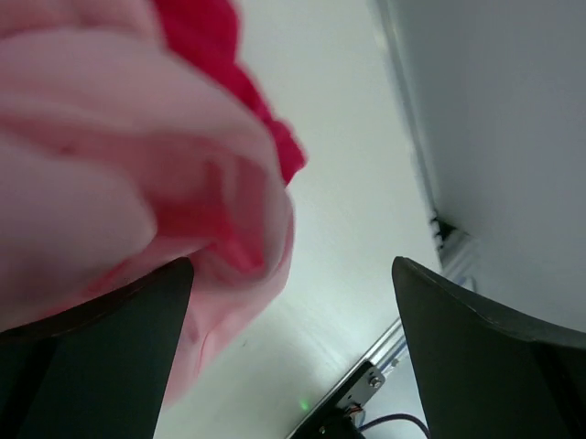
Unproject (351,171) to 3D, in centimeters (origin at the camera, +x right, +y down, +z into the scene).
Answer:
(4.6, -4.3, 29.2)

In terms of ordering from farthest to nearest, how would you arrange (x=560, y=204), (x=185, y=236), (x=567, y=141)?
(x=560, y=204) → (x=567, y=141) → (x=185, y=236)

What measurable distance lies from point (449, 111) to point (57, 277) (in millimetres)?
340

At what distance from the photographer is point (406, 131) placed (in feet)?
1.009

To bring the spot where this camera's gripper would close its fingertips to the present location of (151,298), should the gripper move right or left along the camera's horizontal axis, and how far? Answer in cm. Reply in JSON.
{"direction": "left", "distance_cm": 4.3}

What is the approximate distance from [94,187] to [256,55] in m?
0.133

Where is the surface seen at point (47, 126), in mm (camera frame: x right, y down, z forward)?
(-75, -30, 108)

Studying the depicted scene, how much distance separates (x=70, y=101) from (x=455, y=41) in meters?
0.286

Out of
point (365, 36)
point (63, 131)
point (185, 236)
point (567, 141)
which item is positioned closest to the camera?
point (63, 131)

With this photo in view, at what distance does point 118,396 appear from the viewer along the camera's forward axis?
0.299 feet

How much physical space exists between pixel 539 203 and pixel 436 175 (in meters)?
0.100

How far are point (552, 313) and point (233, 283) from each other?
482 millimetres

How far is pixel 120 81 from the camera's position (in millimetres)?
115

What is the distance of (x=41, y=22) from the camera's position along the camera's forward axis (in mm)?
119

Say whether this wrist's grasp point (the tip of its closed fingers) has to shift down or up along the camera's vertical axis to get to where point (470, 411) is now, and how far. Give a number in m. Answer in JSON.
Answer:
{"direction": "down", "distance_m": 0.029}

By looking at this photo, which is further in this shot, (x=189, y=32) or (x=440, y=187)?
(x=440, y=187)

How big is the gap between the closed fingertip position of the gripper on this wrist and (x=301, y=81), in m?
0.137

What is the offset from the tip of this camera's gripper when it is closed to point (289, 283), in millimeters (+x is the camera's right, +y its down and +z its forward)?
(-2, 34, 162)

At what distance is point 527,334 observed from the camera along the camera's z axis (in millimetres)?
73

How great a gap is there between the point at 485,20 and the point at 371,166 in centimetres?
13.3

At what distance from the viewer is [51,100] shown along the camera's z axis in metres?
0.106

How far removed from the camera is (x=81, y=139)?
0.376 feet

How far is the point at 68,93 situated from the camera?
108 mm

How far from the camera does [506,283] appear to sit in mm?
494

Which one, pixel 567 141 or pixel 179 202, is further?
pixel 567 141

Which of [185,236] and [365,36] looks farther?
[365,36]

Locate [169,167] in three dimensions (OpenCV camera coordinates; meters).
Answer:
(-0.046, -0.021, 0.133)
